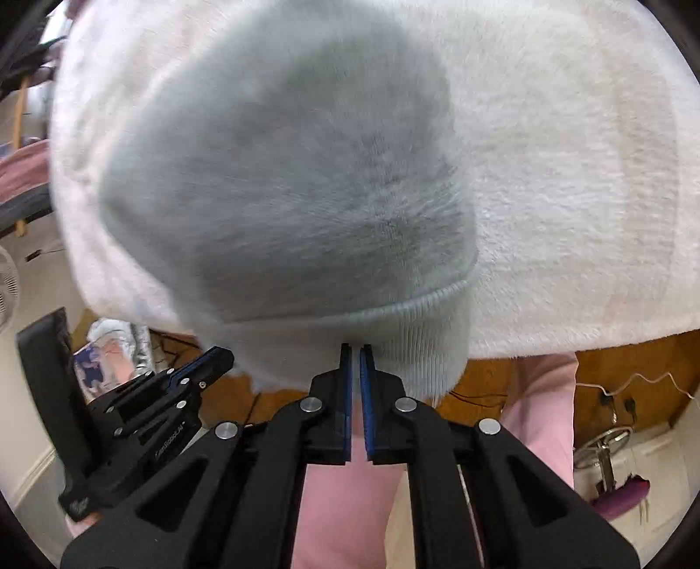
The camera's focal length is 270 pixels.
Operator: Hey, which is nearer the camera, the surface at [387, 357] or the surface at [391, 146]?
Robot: The surface at [391, 146] is closest.
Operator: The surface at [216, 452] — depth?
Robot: Close to 5.3 centimeters.
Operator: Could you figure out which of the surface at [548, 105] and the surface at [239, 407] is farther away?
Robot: The surface at [239, 407] lies farther out.
